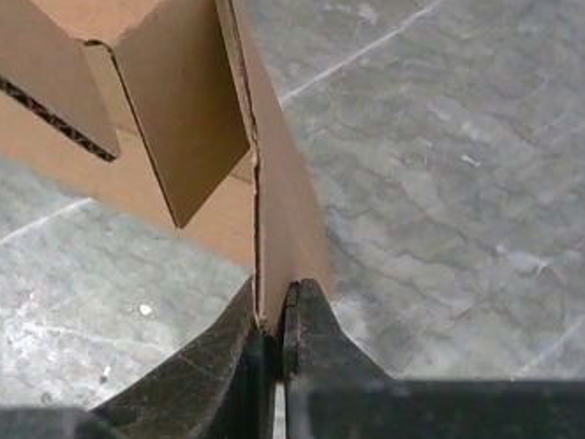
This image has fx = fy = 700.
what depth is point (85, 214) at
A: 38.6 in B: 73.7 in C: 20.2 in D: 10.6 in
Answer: D
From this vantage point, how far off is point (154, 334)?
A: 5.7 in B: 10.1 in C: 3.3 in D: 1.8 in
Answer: B
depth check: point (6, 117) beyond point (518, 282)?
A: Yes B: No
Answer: A
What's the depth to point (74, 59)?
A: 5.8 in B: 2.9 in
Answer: A
